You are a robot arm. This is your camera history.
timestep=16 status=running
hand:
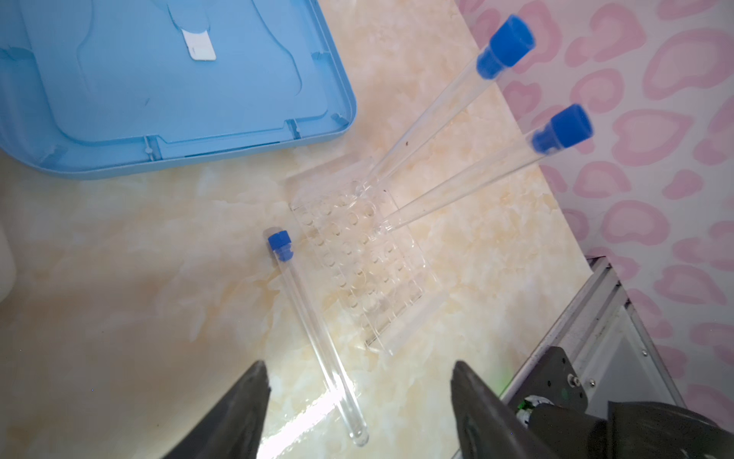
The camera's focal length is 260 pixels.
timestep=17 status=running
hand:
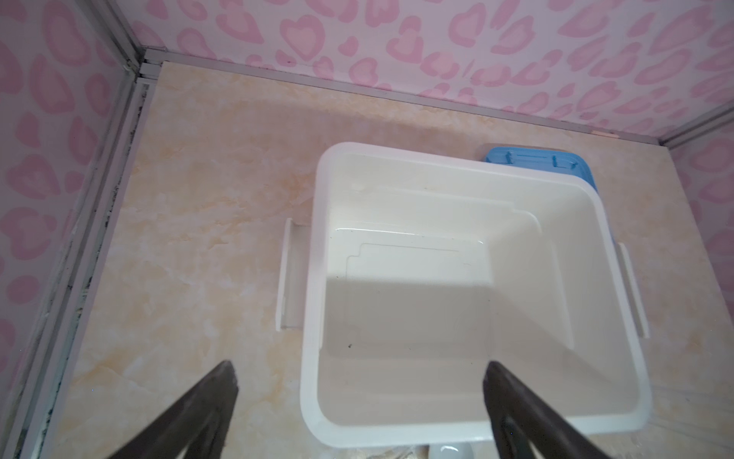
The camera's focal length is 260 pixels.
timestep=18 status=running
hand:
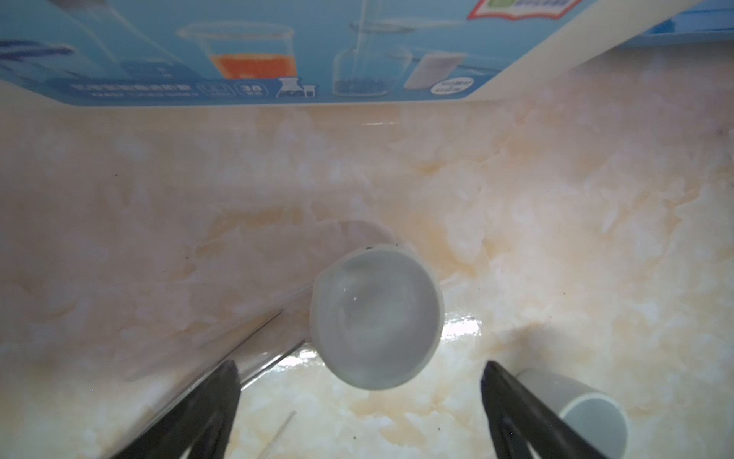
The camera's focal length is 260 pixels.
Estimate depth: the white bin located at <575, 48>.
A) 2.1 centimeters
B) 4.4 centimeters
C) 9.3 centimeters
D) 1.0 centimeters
C) 9.3 centimeters
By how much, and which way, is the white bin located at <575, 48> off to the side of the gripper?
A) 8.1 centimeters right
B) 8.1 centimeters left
A) 8.1 centimeters right
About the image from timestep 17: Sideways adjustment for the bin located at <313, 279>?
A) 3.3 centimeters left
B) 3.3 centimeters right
A) 3.3 centimeters left
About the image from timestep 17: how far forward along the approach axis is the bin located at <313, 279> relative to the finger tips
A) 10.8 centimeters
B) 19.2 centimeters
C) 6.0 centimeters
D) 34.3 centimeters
A) 10.8 centimeters
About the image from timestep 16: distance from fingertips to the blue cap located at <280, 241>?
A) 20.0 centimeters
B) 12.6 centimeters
B) 12.6 centimeters
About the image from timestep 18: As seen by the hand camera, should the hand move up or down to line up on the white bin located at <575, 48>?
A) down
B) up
B) up
